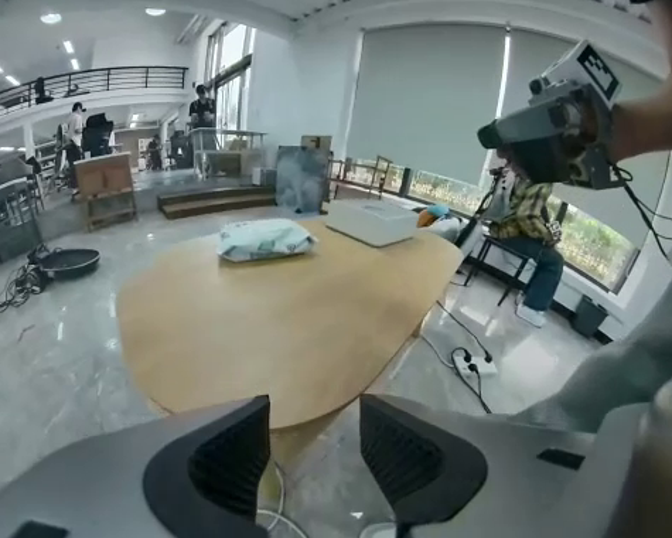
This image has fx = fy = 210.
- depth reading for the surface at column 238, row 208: 2.6 m
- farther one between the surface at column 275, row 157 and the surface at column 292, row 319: the surface at column 275, row 157
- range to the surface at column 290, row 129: 3.1 m
